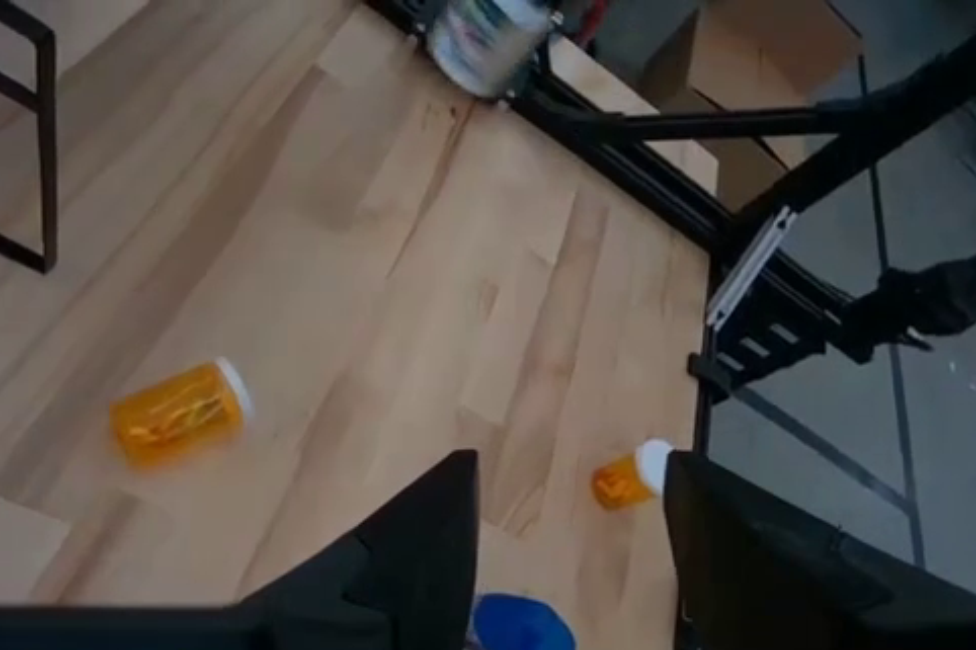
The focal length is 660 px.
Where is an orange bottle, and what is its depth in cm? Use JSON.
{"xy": [193, 412], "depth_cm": 37.7}
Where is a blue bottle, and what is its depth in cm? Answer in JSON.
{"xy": [521, 646], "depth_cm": 37.3}
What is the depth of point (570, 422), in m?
0.57
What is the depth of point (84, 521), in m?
0.35
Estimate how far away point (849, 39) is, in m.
2.39
